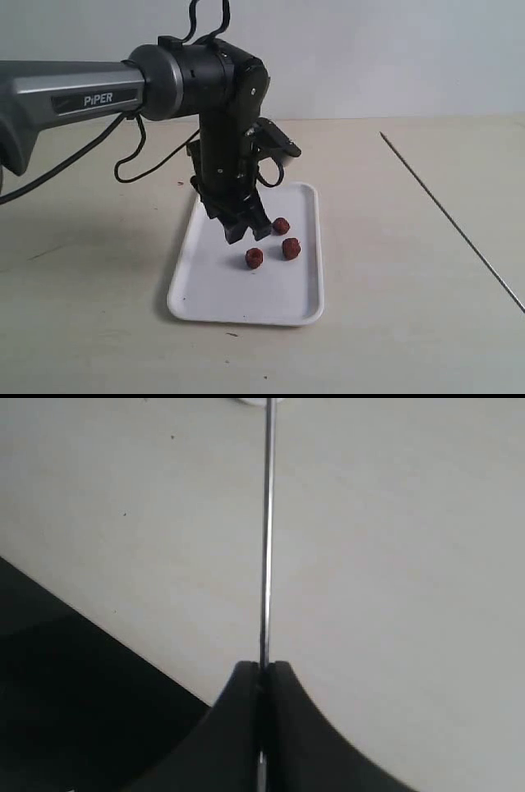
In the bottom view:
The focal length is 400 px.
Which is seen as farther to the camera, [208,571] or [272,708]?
[208,571]

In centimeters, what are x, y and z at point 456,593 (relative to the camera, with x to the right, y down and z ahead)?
(14.2, 1.0, 29.7)

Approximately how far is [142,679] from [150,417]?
223 mm

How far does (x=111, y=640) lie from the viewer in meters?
0.324

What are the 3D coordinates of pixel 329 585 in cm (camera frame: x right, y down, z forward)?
(5.2, 0.5, 30.9)

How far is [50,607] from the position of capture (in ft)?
1.101

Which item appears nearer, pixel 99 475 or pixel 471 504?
pixel 471 504

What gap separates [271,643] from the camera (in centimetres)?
30.8

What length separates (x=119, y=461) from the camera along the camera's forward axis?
35.2 cm

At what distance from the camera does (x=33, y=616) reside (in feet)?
1.103

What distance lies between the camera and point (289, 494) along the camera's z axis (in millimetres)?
326

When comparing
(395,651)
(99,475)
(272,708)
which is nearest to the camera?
(272,708)

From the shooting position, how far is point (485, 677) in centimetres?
28.5

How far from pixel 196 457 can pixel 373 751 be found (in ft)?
0.872

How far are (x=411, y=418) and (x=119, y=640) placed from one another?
0.291m

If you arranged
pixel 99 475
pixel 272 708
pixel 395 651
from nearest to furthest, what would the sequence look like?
pixel 272 708
pixel 395 651
pixel 99 475

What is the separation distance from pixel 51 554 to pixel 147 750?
179 mm

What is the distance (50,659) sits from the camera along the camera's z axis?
327 millimetres

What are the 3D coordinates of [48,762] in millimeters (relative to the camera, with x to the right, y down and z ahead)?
(-163, 139, 311)

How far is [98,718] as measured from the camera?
0.313 metres

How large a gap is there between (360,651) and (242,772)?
24.6 cm

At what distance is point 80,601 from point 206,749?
295mm
